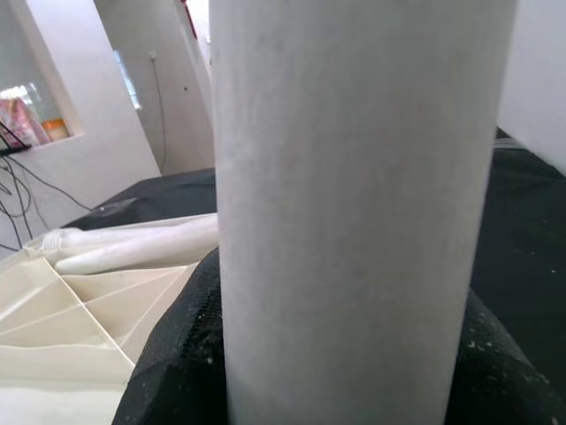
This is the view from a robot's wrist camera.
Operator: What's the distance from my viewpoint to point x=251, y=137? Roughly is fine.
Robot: 5 cm
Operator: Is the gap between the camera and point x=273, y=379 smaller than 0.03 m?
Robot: nope
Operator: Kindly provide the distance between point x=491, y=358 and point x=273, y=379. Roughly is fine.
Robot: 4 cm
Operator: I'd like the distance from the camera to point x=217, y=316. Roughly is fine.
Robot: 6 cm
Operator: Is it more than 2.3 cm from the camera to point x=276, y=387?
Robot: yep
